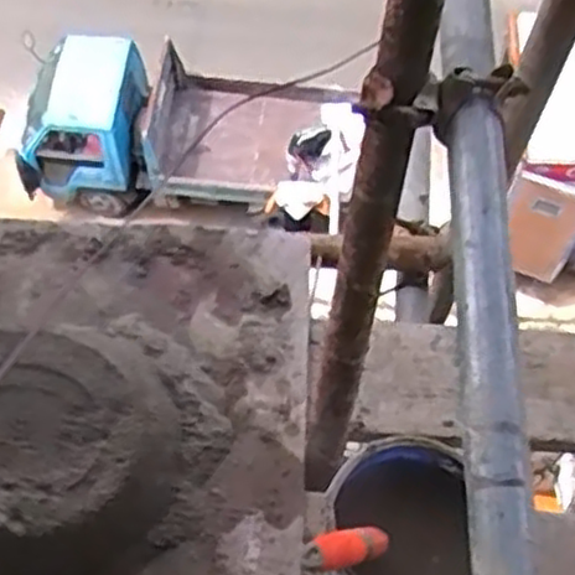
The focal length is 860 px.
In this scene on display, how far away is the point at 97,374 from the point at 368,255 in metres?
0.33

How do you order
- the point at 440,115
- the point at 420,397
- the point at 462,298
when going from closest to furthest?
the point at 462,298 → the point at 440,115 → the point at 420,397

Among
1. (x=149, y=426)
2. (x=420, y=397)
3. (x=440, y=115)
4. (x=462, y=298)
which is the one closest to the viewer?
(x=462, y=298)

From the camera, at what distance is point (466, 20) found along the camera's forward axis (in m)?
0.82

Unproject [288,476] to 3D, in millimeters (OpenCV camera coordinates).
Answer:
(1, 225, 1008)

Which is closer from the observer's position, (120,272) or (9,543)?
(9,543)

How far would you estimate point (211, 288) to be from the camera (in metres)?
1.10

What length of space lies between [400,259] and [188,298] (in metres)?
0.31

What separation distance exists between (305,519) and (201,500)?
0.411ft

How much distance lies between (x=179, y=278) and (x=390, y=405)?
1.031 feet

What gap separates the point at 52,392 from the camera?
3.046ft

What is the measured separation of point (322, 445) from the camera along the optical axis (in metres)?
1.01

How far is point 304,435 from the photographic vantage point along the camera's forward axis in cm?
103.0

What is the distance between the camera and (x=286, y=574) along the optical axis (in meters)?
0.96

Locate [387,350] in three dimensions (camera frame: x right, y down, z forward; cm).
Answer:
(12.7, 8.0, 109.6)

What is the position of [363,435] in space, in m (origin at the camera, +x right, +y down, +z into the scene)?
(0.094, 0.182, 1.046)

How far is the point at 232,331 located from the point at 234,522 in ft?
0.80

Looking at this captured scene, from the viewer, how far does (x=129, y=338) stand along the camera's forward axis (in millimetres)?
1055

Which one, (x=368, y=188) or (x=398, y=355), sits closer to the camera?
(x=368, y=188)

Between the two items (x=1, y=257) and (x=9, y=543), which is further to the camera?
(x=1, y=257)

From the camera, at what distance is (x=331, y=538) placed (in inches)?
29.65

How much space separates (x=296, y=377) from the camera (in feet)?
3.50

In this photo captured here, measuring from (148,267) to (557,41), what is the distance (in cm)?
54.6
